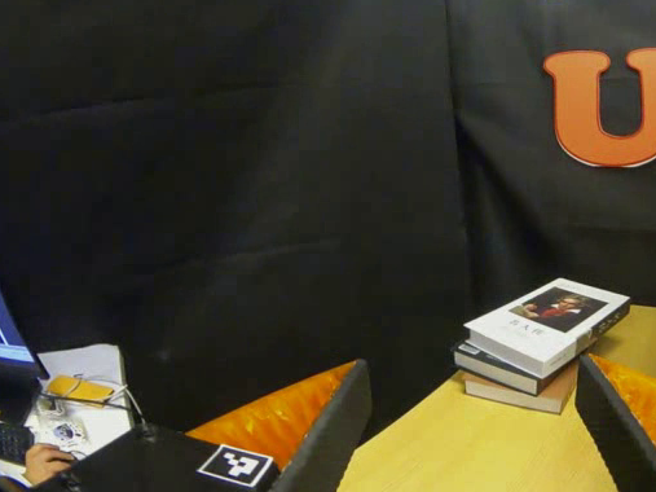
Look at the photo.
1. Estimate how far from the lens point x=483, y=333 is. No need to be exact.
56 centimeters.
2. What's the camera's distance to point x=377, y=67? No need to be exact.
78 centimeters.
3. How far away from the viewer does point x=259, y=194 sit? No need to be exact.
76 centimeters.
